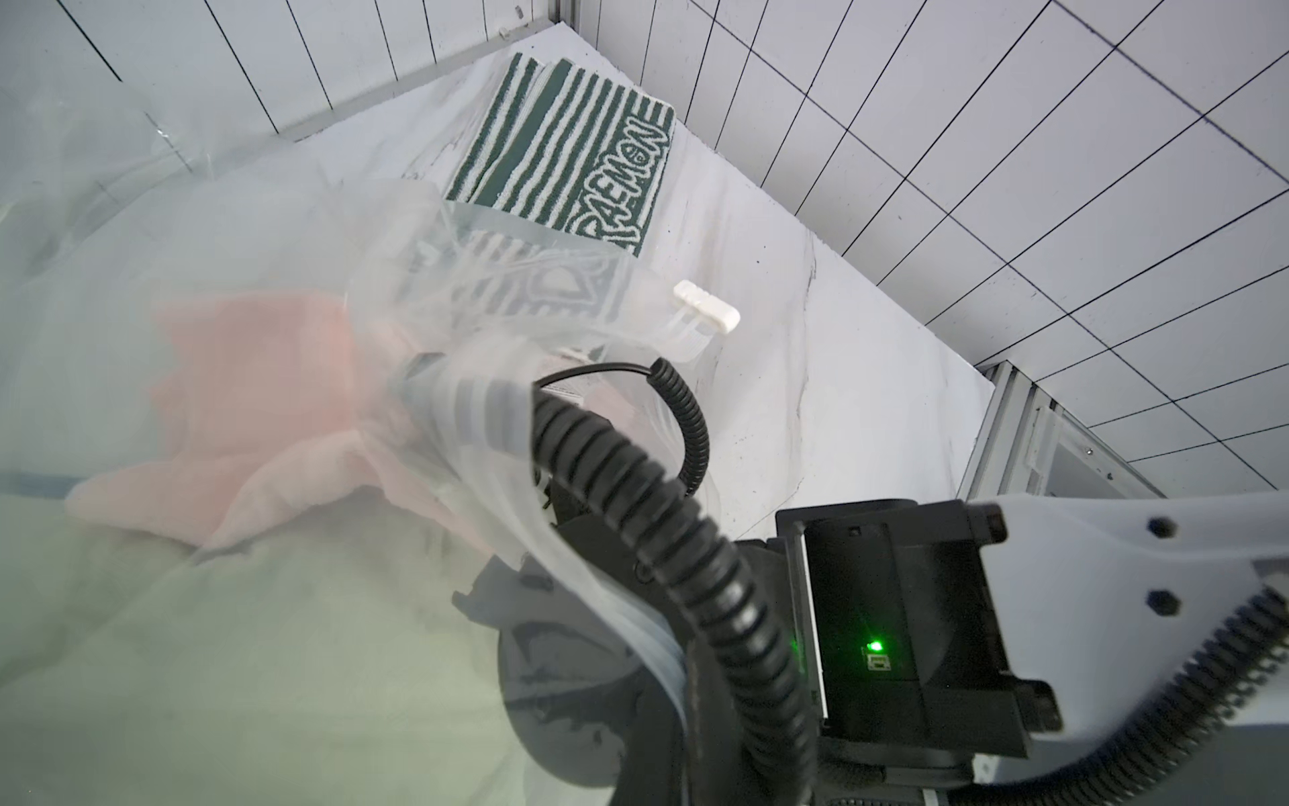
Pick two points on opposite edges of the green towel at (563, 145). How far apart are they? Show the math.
True span ≈ 18.9 cm
Edges: (484, 122), (661, 175)
Span in pixels = √((661 - 484)² + (175 - 122)²) = 185 px
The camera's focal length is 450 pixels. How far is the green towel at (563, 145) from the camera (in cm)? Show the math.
Depth = focal length · true span / span in pixels = 450 · 18.9 / 185 = 46.0 cm
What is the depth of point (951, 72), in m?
0.411
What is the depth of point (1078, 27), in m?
0.347
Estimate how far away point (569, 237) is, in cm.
43.4
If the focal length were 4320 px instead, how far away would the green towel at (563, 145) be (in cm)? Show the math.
Depth = focal length · true span / span in pixels = 4320 · 18.9 / 185 = 441.3 cm
